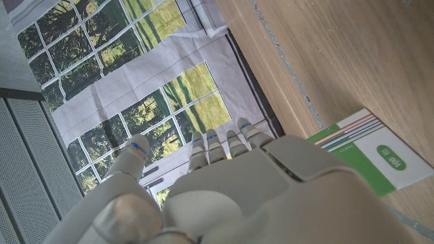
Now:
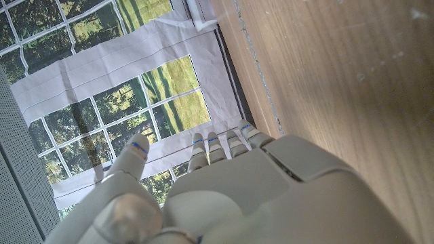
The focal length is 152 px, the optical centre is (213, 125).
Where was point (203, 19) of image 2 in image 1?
[214, 26]
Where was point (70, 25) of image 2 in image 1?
[98, 53]
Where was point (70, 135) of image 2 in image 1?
[102, 150]
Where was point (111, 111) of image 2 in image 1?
[138, 123]
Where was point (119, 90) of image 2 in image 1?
[144, 103]
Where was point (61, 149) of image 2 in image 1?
[95, 165]
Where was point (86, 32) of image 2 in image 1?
[112, 56]
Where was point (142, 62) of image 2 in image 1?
[162, 75]
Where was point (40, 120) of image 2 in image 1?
[77, 140]
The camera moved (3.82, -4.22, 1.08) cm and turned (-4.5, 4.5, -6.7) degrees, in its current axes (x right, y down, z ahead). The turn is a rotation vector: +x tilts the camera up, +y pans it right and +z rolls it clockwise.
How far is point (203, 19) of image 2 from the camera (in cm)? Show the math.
Same point in image 1: (214, 26)
Lens distortion: small, but non-square pixels can throw off triangulation
Depth by eye ≈ 53.5 cm
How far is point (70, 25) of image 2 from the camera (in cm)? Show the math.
Same point in image 1: (98, 53)
Lens distortion: small, but non-square pixels can throw off triangulation
Depth by eye ≈ 55.9 cm
